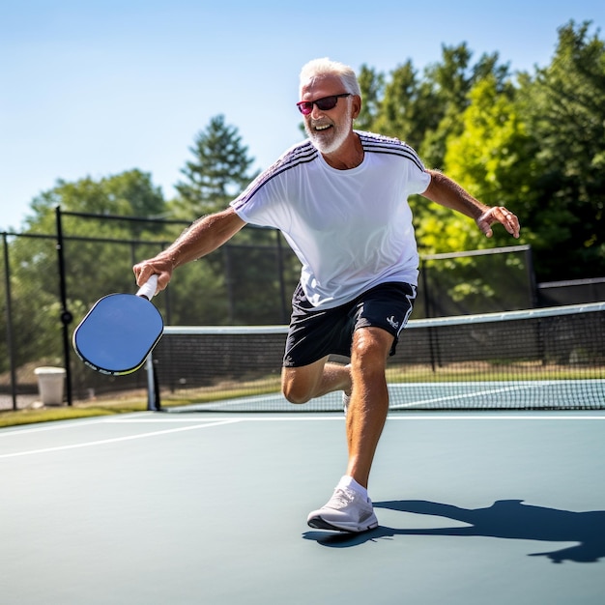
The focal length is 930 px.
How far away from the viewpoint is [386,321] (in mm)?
4180

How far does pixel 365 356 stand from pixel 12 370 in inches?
417

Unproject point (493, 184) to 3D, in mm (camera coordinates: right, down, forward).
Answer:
(5386, -3341, 26344)

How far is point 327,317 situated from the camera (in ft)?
15.1

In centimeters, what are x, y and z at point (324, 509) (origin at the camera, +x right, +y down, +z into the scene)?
(9, 82, 368)

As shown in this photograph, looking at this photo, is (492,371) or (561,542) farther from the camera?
(492,371)

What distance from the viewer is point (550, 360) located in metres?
15.2

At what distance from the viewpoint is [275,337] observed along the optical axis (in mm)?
16719

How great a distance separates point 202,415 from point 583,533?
7.15m

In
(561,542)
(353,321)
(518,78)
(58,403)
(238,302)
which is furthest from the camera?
(518,78)

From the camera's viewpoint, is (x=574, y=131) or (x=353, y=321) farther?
(x=574, y=131)

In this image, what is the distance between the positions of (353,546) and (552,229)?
970 inches

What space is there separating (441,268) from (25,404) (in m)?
9.05

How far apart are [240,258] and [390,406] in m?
25.3

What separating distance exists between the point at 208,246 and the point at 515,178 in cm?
2344

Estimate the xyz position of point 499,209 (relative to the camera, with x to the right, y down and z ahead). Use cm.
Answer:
(92, -44, 438)

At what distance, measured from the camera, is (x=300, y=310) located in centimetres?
475

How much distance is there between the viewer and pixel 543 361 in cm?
1500

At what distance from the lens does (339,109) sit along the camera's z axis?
4.18 metres

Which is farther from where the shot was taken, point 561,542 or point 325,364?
point 325,364

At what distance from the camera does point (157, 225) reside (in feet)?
214

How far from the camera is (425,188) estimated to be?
4691mm

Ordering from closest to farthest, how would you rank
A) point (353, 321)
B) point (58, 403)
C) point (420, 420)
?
point (353, 321)
point (420, 420)
point (58, 403)
